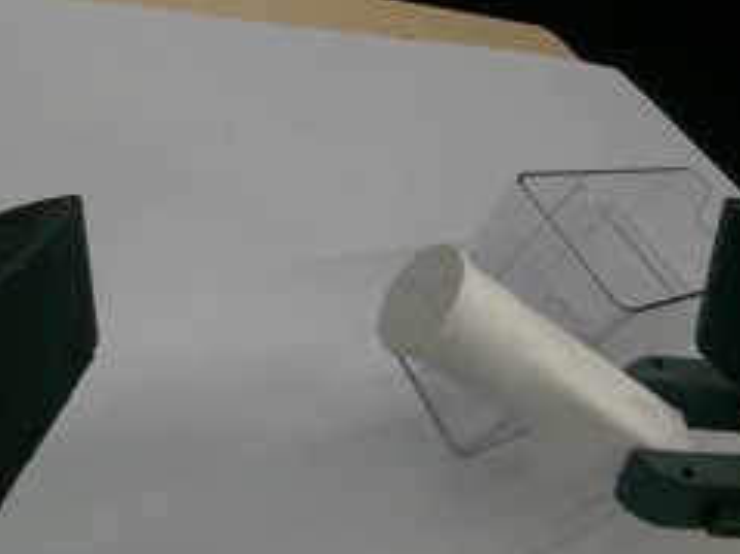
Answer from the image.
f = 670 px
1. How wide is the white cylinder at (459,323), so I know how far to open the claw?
0.9 inches
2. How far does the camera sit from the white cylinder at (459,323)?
5.3 inches
